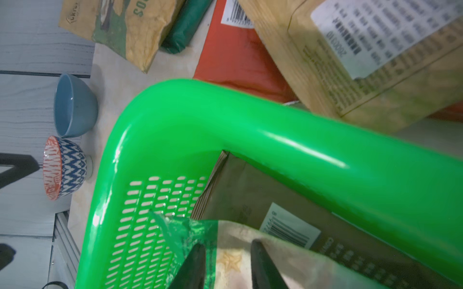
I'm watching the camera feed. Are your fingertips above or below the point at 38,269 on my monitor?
above

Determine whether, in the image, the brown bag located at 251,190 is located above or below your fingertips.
above

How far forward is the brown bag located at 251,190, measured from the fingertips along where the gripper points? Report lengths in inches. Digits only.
1.0

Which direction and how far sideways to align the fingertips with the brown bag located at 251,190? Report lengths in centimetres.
1.5 right

